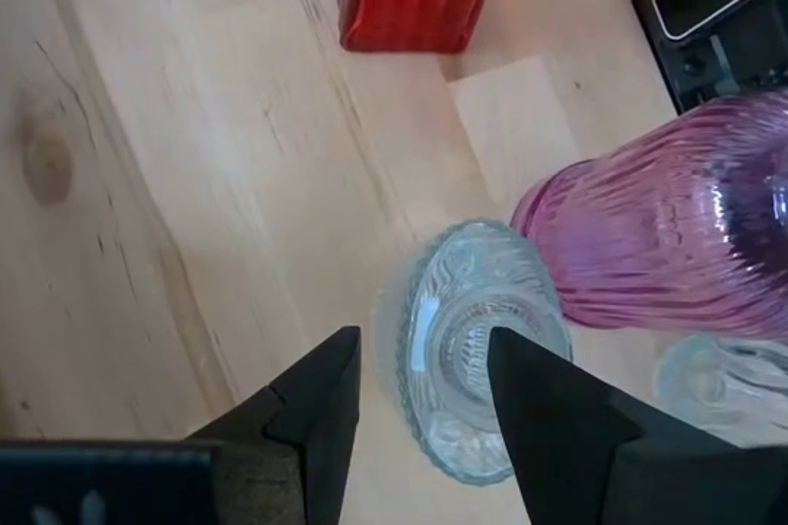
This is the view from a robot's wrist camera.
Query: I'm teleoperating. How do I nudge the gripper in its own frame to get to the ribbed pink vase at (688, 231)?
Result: Right by 5.9 centimeters, up by 2.6 centimeters, forward by 0.8 centimeters
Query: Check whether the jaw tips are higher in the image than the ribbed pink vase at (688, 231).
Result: No
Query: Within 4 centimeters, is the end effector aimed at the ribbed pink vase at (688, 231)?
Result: No
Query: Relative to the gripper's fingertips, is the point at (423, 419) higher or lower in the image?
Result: Lower
